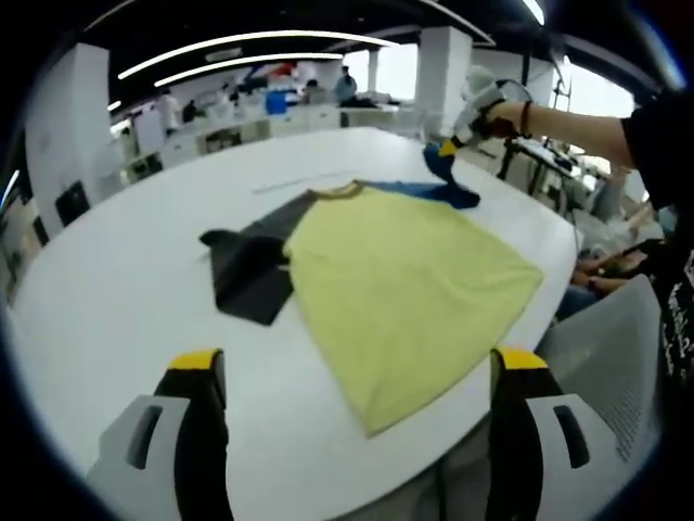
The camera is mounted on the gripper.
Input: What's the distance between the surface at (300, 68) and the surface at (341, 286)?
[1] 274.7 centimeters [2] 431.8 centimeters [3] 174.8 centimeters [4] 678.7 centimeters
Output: 4
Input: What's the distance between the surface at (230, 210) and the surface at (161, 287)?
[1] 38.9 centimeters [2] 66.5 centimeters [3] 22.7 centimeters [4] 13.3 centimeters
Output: 3
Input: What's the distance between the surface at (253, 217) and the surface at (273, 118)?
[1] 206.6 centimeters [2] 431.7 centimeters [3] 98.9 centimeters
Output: 1
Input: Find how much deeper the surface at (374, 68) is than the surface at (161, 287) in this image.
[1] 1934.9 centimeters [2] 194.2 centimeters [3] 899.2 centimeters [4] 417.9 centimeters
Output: 4
